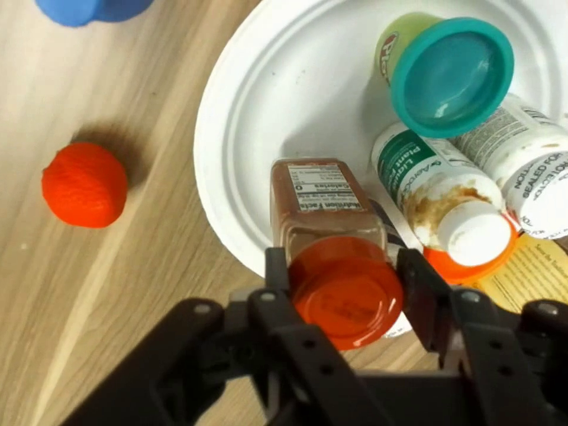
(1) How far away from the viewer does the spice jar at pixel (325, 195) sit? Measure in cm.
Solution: 19.4
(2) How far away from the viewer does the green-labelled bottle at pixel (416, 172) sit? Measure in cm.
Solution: 21.1
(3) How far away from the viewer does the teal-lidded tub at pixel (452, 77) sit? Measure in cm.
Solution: 19.0
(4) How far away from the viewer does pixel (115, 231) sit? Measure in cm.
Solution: 27.7
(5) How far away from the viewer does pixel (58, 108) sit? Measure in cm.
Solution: 22.8
